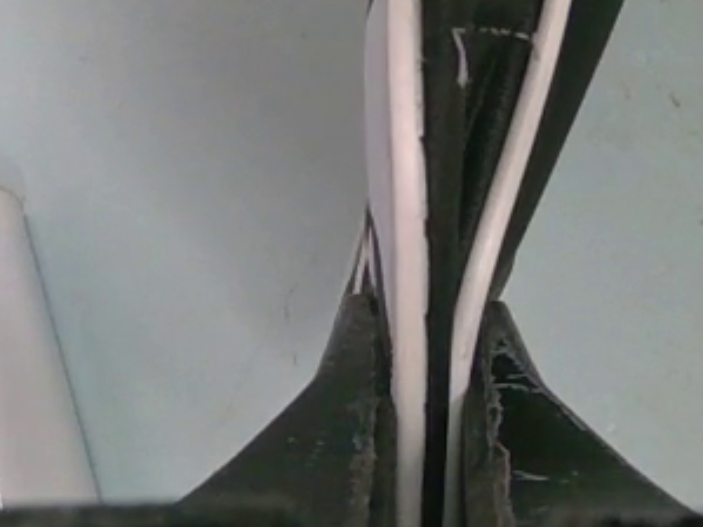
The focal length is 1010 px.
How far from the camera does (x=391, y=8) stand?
0.101 meters

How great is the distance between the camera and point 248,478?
8.5cm

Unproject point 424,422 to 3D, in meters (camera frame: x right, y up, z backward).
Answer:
(0.007, -0.015, -0.097)

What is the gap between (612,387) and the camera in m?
0.329

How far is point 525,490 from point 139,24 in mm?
441

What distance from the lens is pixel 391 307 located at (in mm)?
104

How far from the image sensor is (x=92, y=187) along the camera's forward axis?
0.492 metres

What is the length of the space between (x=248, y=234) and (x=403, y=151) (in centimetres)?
33.3

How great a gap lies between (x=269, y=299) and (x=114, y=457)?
108 millimetres

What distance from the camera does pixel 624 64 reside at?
336 mm

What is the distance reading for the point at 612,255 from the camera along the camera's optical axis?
0.333m

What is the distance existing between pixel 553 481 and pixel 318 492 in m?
0.019

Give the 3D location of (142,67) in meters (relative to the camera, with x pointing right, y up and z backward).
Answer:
(-0.096, 0.092, -0.480)

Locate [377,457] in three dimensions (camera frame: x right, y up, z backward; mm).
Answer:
(3, -17, -89)

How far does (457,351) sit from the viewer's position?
0.105 m

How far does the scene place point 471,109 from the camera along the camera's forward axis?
10.4 cm

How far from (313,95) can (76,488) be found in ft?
0.635
